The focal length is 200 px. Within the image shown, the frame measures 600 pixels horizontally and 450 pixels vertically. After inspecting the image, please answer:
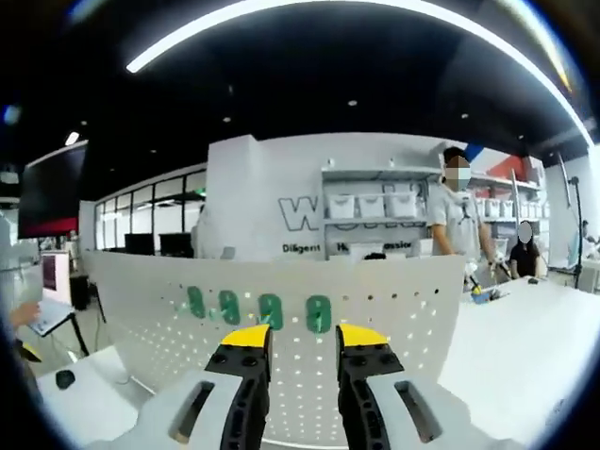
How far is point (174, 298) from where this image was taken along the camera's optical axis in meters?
0.227

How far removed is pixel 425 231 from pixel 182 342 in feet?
9.633

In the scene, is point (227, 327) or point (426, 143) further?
point (426, 143)

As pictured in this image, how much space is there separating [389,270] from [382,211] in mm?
1990

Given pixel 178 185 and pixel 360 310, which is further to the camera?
pixel 178 185

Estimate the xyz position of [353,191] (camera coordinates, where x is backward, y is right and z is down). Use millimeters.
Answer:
(-2596, 713, -446)

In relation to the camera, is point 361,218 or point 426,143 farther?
point 426,143

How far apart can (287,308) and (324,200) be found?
1933 mm

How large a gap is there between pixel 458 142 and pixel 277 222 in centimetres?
332.1

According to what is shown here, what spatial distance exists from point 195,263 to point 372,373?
22.5 cm

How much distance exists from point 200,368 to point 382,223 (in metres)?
2.621

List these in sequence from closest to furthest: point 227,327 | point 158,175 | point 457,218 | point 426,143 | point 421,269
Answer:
point 421,269 → point 227,327 → point 457,218 → point 426,143 → point 158,175

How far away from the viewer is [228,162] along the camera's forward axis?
2700mm

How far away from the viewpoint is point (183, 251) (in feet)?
10.548

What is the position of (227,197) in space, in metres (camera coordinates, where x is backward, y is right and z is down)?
(-2.674, -1.015, -0.390)

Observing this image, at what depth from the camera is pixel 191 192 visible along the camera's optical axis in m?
3.626

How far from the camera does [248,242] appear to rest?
260.4cm

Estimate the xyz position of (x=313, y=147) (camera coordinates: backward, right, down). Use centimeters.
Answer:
(-275.1, 19.5, -112.5)

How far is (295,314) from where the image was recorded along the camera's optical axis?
0.197 metres

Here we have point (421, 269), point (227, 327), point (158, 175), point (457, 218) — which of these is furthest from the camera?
point (158, 175)

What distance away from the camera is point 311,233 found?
2.722 m

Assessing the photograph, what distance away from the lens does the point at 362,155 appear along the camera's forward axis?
2.629 m

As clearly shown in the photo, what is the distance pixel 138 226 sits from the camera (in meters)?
3.877
